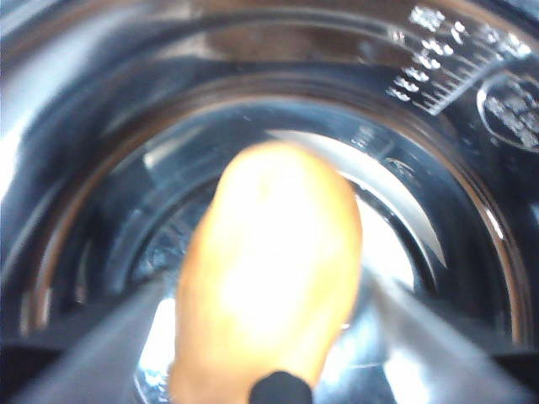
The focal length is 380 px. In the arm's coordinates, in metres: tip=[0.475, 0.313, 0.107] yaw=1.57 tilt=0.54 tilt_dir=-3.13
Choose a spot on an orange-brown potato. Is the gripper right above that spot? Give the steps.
Orange-brown potato: at (269, 269)
Where the gripper would land: (279, 292)
Offset right in the picture ≈ -0.003 m
Offset up in the picture ≈ 0.007 m
Picture right, in the arm's axes = (cos(yaw), sin(yaw)) = (cos(1.57), sin(1.57)) = (0.001, 1.000)
Picture up, in the arm's axes = (-sin(yaw), cos(yaw)) = (-1.000, 0.001)
Move = offset right · picture right + offset up · picture up = -0.003 · (0.001, 1.000) + 0.007 · (-1.000, 0.001) = (-0.007, -0.003) m
Goal = tip + move = (0.475, 0.313) + (-0.007, -0.003) = (0.468, 0.310) m
Distance to move = √((-0.007)² + (-0.003)²) = 0.008 m
Lined up (within 0.02 m)? 0.008 < 0.02, so yes
